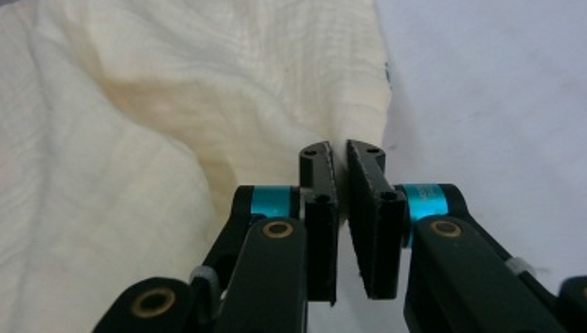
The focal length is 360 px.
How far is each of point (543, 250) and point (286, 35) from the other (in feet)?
0.451

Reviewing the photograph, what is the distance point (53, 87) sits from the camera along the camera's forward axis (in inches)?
7.03

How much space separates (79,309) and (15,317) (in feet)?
0.086

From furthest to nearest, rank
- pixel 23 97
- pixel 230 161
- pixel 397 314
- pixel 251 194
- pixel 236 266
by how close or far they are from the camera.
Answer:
pixel 23 97 → pixel 230 161 → pixel 397 314 → pixel 251 194 → pixel 236 266

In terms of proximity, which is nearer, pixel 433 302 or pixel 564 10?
pixel 433 302

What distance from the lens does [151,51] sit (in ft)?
0.571

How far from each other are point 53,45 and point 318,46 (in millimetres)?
137

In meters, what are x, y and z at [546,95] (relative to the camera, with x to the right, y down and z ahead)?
(0.107, -0.030, 0.146)

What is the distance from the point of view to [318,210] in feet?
0.252

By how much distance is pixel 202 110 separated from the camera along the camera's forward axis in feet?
0.537

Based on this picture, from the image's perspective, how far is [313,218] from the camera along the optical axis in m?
0.077

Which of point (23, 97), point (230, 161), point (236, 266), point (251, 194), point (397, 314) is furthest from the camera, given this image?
point (23, 97)

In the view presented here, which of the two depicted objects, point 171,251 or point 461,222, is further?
point 171,251

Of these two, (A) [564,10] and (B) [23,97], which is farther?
(B) [23,97]

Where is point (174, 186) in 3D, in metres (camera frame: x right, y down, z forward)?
(-0.050, 0.008, 0.152)

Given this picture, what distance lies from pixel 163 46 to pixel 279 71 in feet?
0.198

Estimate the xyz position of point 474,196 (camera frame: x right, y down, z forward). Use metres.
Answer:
(0.069, 0.011, 0.135)

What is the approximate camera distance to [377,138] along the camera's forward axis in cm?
12.6

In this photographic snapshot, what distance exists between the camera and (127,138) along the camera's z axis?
0.546 feet

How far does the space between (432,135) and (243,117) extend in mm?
81

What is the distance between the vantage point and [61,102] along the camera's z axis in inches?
6.93

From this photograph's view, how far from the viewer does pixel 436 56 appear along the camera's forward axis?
0.164 m
